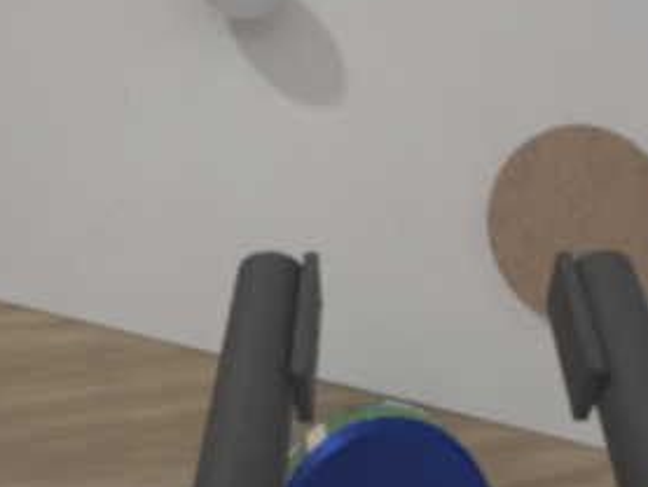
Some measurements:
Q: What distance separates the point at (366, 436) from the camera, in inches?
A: approx. 10.6 in
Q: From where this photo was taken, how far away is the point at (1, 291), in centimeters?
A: approx. 29.1 cm
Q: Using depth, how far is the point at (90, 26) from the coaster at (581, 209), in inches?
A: approx. 9.1 in
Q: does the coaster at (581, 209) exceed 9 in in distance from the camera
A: yes
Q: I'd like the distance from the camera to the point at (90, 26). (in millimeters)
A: approx. 294 mm
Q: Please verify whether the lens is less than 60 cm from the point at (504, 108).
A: yes
